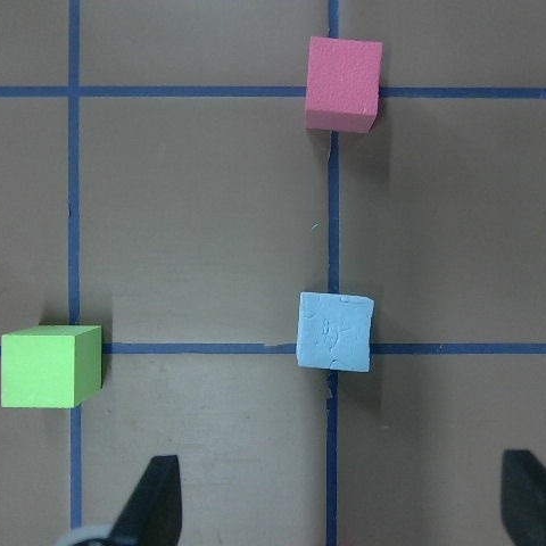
left or right of the gripper, the block near [342, 80]?
A: right B: left
A

how far forward along the tool axis is the block near [342, 80] relative to the finger tips
A: 290 mm B: 517 mm
A

